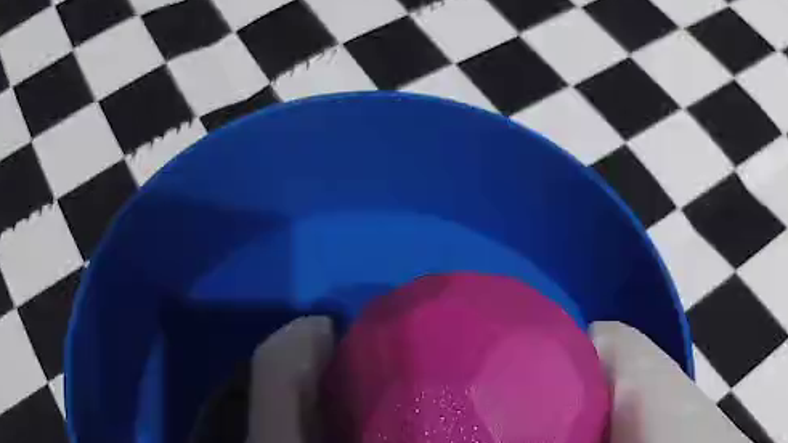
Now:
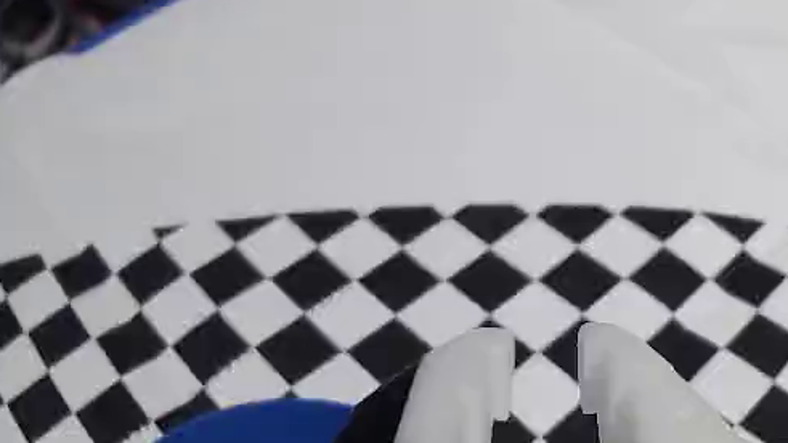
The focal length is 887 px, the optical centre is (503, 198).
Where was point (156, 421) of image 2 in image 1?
[202, 118]
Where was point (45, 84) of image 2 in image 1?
out of view
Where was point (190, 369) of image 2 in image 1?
[255, 62]
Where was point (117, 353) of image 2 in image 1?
[166, 36]
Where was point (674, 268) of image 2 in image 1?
out of view
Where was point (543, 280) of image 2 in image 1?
[686, 31]
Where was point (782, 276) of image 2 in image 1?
out of view
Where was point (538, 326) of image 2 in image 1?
[678, 79]
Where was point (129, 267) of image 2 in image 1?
out of view
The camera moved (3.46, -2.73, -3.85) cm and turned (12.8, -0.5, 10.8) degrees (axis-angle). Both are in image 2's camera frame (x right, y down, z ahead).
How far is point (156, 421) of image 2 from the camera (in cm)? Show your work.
Same point in image 1: (202, 118)
Lens distortion: too large to triangulate
Depth ≈ 23.4 cm
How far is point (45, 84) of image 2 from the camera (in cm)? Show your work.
Same point in image 1: out of view, so can't triangulate
Depth ≈ 34.8 cm
